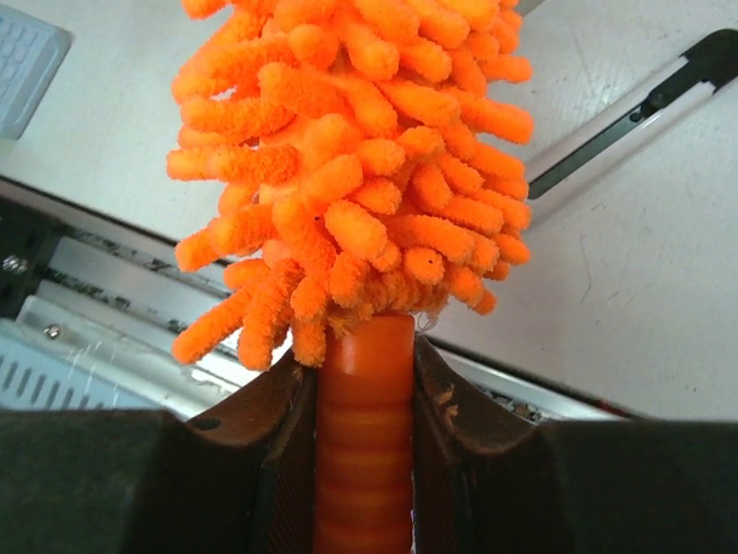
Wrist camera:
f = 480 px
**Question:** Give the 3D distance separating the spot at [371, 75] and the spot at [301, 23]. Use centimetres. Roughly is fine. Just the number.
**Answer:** 2

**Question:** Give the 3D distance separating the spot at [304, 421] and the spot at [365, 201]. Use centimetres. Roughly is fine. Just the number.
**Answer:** 5

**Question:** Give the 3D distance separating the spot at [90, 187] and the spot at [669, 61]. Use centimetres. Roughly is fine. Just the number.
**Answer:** 36

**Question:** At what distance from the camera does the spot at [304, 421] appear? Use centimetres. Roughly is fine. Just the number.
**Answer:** 9

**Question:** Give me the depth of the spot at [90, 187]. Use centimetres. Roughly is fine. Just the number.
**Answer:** 31

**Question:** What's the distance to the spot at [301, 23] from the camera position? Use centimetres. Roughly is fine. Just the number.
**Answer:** 10

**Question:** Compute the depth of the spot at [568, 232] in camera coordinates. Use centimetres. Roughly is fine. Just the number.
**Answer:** 26

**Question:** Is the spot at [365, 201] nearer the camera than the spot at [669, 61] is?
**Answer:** Yes

